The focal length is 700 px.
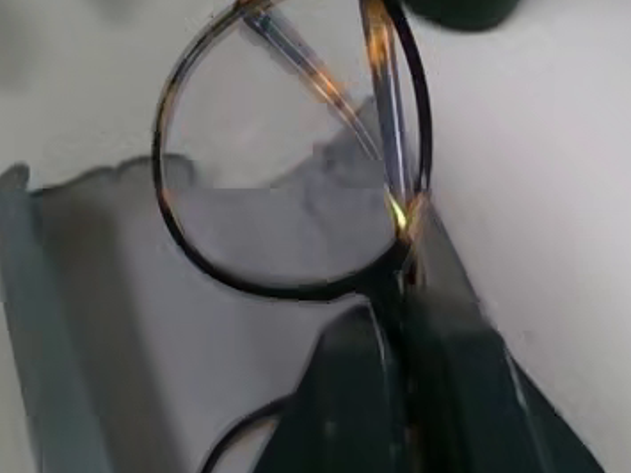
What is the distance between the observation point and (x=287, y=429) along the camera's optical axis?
0.07 metres

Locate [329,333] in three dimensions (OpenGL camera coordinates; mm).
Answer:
(2, -11, -80)

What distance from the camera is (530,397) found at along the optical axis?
0.07 metres

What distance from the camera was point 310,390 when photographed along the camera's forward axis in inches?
2.83

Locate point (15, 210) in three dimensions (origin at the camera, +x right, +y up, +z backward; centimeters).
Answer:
(-8.1, 0.7, -19.1)

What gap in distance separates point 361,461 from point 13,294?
13.9 centimetres

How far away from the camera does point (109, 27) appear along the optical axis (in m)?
0.23

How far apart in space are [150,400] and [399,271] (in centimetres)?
10.5

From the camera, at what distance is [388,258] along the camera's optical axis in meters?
0.10

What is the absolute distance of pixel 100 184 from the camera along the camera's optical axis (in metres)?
0.20

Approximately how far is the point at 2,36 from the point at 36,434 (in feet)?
0.43

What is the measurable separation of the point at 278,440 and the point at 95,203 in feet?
0.48

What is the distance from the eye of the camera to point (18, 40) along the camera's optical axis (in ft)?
0.73

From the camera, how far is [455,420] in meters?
0.06
